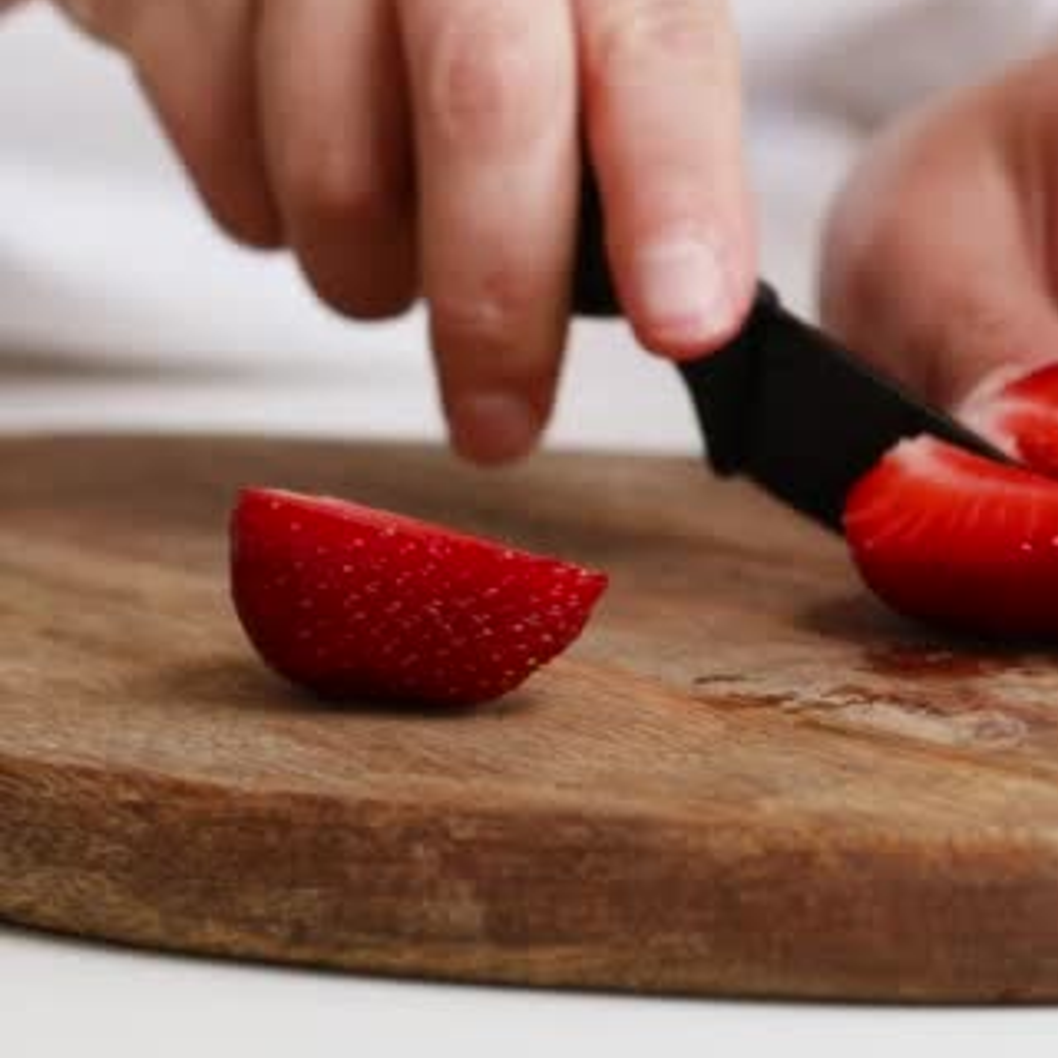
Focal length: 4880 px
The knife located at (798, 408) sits 62.1 cm from the camera.
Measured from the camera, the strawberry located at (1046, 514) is 58.1 cm away.
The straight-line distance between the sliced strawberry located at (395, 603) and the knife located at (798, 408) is 8.7 cm.
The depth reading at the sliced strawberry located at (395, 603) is 54.8 cm.
